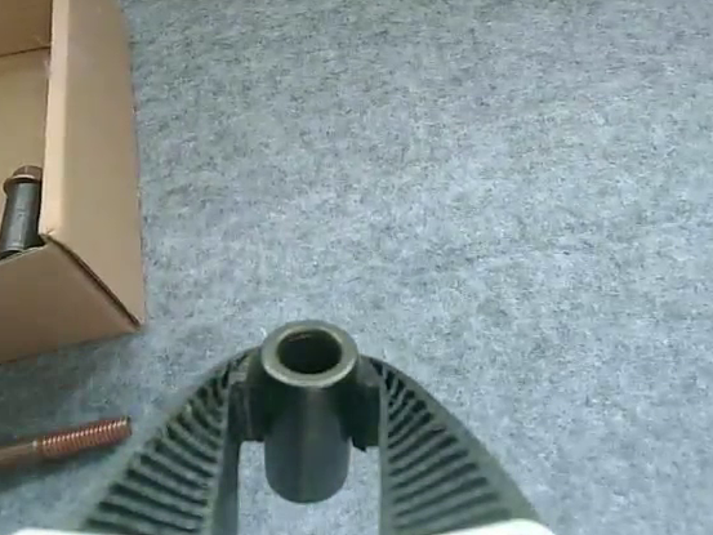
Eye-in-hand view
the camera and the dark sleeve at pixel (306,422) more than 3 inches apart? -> yes
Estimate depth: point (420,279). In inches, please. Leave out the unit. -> 8.6
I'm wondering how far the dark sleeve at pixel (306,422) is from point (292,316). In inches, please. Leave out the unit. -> 4.2
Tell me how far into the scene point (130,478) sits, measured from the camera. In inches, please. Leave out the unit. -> 3.4
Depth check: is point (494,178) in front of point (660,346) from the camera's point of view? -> no
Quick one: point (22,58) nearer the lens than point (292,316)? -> no
